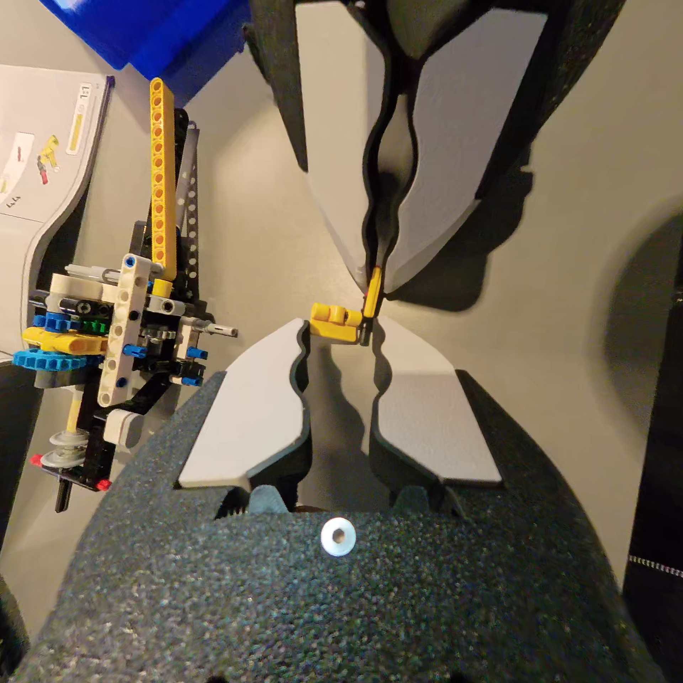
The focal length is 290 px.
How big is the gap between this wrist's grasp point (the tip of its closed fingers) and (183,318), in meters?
0.090

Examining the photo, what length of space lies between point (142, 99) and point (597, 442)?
31.5 cm

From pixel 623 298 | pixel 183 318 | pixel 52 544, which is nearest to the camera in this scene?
pixel 623 298

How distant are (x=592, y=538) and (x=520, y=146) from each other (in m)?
0.097

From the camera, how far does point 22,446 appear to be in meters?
0.190

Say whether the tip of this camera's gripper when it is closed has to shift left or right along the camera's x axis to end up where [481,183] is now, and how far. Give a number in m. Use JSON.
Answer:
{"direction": "right", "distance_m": 0.045}

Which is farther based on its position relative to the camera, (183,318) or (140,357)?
(183,318)

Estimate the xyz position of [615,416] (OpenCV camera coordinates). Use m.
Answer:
(0.123, 0.034, 0.128)

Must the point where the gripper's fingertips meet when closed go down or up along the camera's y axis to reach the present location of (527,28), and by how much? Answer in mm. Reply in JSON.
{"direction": "up", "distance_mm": 65}

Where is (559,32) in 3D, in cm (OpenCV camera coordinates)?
(5.1, -7.2, 6.7)

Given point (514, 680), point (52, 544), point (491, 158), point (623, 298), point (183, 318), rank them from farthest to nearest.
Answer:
1. point (52, 544)
2. point (183, 318)
3. point (623, 298)
4. point (491, 158)
5. point (514, 680)

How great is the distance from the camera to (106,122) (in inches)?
7.26

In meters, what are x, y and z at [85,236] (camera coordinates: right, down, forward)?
(-0.166, -0.068, 0.185)

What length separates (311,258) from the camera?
0.157 metres

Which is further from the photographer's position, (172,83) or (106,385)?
(172,83)

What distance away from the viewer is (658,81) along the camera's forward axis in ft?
0.422

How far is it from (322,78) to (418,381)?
0.096 metres

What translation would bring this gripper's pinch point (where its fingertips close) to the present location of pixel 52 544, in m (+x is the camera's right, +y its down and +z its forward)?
(-0.184, 0.139, 0.039)

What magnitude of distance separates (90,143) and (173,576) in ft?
0.825

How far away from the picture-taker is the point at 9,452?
191 mm

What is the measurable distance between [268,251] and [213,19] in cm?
14.6

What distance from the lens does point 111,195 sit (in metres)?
0.182

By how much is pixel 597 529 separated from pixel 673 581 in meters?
0.085

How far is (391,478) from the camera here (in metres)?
0.073

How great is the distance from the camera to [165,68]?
0.580 feet

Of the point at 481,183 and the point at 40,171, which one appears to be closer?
the point at 481,183

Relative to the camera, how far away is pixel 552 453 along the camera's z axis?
0.133 meters
